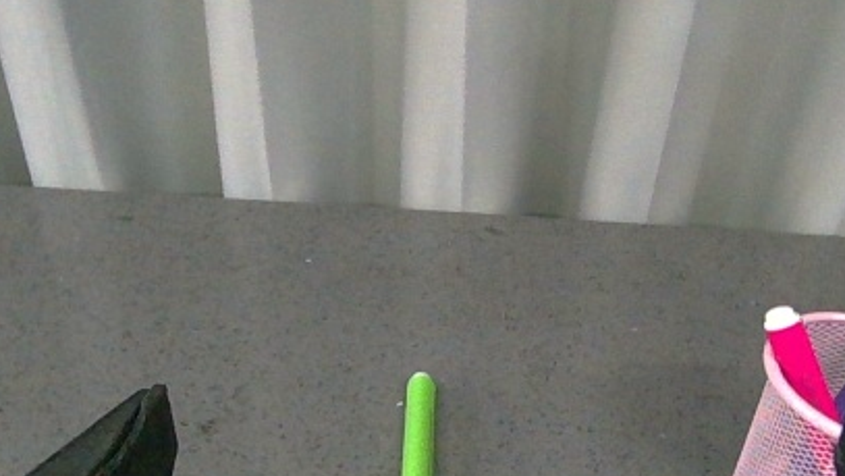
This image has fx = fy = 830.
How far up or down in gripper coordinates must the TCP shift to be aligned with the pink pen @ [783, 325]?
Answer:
5.8 in down.
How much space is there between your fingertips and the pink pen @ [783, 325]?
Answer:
Around 12.3 in.
